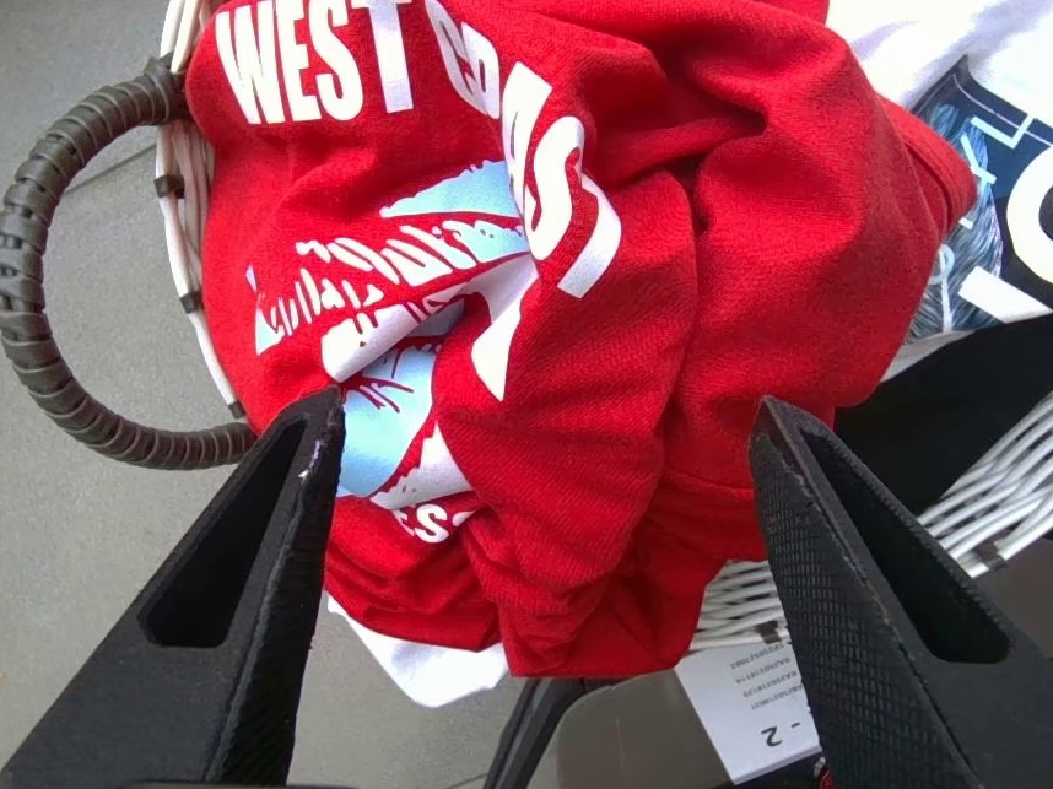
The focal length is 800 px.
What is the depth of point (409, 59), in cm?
16.7
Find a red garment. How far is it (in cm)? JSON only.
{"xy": [741, 198], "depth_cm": 16.7}
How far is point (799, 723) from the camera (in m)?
0.42
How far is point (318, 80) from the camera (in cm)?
17.9
